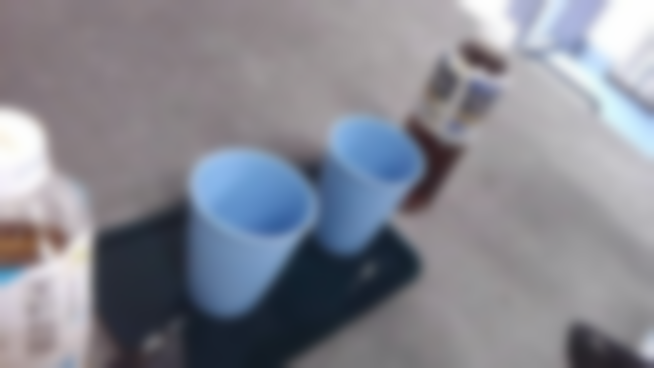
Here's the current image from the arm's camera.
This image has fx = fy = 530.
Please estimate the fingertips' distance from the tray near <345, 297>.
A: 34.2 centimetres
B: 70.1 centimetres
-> A
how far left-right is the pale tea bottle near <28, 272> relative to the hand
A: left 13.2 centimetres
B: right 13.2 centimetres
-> A
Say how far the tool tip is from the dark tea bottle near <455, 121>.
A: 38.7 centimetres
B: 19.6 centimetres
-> A
